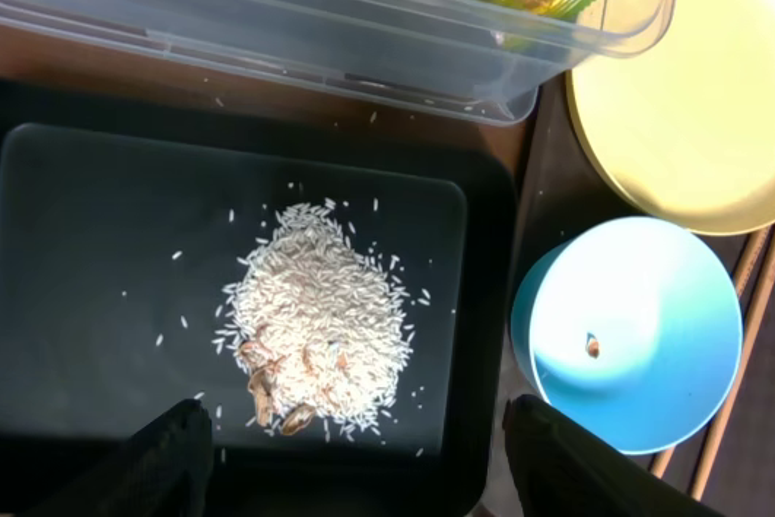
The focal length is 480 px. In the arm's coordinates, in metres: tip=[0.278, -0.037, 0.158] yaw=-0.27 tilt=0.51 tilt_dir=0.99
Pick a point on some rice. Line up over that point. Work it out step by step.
Rice: pixel (320, 322)
Spot straight below the gripper: (301, 325)
Error right in the image ≈ 0.011 m
Error up in the image ≈ 0.002 m
Image right, in the arm's axes = (cos(yaw), sin(yaw)) = (cos(-0.27), sin(-0.27)) = (0.964, -0.267)
Image up, in the arm's axes = (-sin(yaw), cos(yaw)) = (0.267, 0.964)
Move = error right × image right + error up × image up = 0.011 × (0.964, -0.267) + 0.002 × (0.267, 0.964) = (0.011, -0.001) m
Target = tip + move = (0.278, -0.037) + (0.011, -0.001) = (0.289, -0.038) m
Distance to move = √(0.011² + (-0.001)²) = 0.011 m
Lined up already (within 0.02 m)? 0.011 < 0.02, so yes
